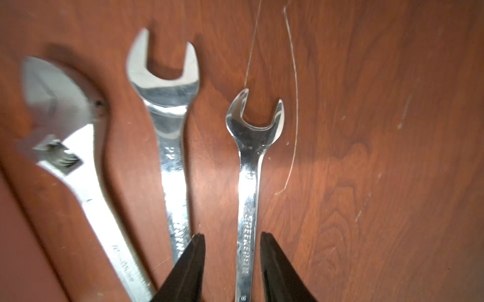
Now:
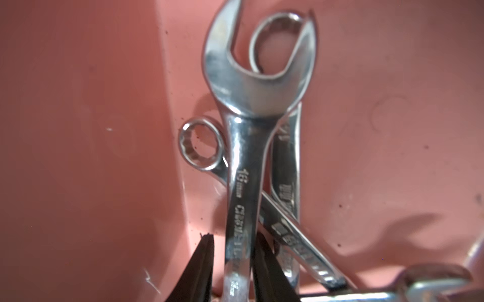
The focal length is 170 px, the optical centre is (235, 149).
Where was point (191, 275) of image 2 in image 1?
on the gripper
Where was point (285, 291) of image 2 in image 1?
on the gripper
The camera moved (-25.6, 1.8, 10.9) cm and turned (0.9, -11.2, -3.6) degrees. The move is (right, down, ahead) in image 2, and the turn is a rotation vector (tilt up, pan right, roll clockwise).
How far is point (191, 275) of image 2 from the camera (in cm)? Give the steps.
In image 1: it moves with the camera, so can't triangulate
Estimated depth: about 6.3 cm
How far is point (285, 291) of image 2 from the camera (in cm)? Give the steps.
In image 1: it moves with the camera, so can't triangulate
Estimated depth: about 6.1 cm
